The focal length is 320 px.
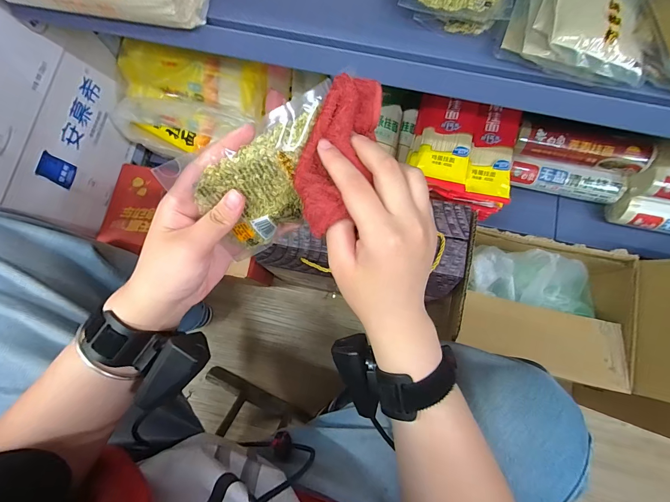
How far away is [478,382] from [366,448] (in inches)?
5.27

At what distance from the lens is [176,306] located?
266 millimetres

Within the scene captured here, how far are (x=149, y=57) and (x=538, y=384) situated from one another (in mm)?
766

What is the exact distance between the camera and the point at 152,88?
0.603 m

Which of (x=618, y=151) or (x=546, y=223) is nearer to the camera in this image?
(x=618, y=151)

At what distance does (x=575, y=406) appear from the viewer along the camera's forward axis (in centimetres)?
30.8

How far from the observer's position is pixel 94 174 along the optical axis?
606mm

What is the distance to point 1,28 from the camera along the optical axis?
1.340ft

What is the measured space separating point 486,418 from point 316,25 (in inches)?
18.28

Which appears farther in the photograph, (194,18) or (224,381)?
(224,381)

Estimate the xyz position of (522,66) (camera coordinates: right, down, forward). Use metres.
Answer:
(0.204, -0.201, 0.351)

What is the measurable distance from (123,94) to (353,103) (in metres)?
0.598

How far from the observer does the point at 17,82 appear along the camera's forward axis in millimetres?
437

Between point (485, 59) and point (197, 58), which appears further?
point (197, 58)

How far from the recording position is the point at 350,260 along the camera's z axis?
235mm

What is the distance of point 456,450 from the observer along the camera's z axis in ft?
0.801

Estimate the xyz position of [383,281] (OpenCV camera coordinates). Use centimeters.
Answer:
(3.4, 2.1, 22.5)

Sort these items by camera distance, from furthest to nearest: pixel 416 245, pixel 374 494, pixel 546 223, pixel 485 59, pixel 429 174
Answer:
1. pixel 546 223
2. pixel 429 174
3. pixel 485 59
4. pixel 374 494
5. pixel 416 245

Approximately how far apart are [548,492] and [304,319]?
1.960ft

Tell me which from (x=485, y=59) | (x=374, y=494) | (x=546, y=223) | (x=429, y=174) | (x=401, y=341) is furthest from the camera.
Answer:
(x=546, y=223)

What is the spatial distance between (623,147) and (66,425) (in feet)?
2.987

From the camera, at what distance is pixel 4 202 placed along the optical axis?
17.76 inches

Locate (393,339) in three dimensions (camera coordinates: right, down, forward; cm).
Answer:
(4.5, 6.8, 24.7)
